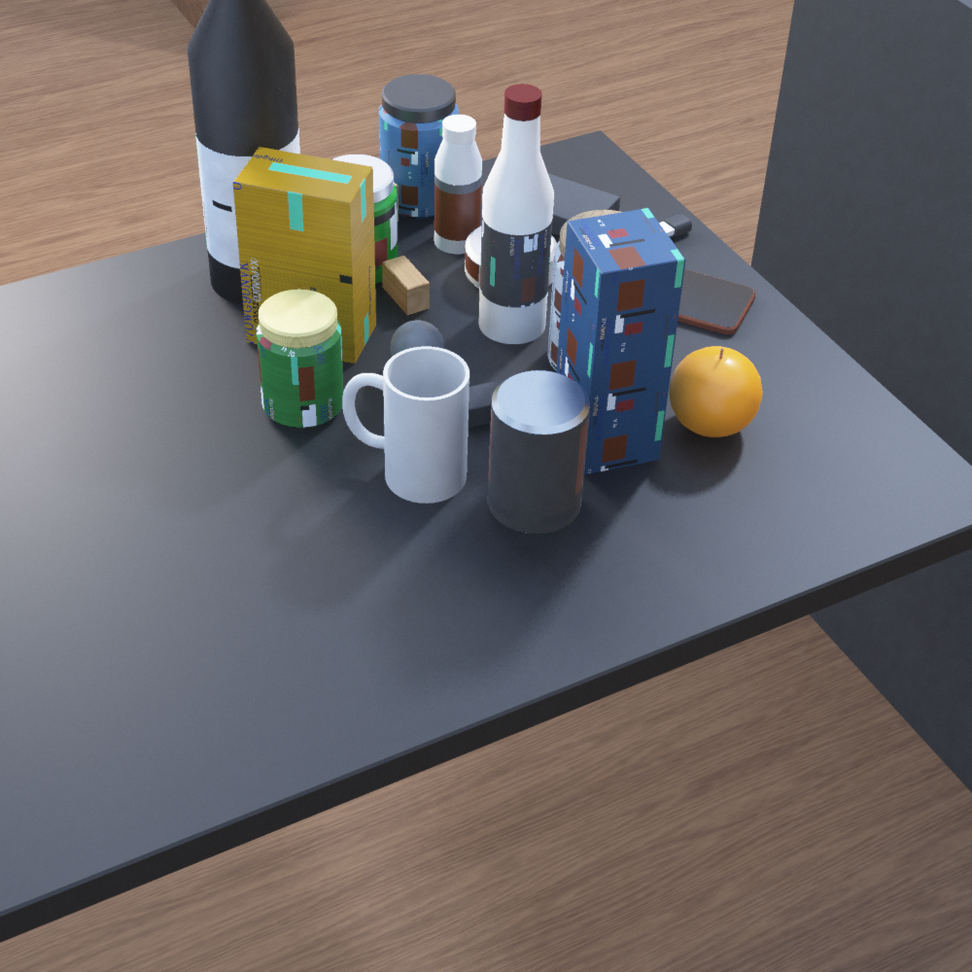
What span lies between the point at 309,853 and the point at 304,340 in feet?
2.460

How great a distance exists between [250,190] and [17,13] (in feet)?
7.172

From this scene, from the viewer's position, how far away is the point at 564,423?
1.222m

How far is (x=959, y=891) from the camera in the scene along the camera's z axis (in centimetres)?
183.6

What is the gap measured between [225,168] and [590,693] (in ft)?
1.816

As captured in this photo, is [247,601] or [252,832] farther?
[247,601]

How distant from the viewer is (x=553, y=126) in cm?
302.4

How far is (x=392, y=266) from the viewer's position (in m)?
1.501

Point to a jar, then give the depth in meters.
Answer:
(414,137), 1.546 meters

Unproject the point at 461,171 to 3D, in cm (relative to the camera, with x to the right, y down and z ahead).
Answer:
(-2.3, -28.6, 151.1)

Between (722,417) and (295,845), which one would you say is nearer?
(722,417)

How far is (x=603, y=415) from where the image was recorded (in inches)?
51.45

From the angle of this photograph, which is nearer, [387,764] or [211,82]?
[387,764]

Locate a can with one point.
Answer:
(538, 451)

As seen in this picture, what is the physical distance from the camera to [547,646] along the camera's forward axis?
1.206 meters

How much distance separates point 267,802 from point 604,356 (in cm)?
42.1

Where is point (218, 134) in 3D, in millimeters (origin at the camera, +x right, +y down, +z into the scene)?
(-223, -293, 1387)

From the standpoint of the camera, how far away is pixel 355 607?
4.036 ft

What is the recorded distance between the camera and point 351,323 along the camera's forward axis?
4.639 feet
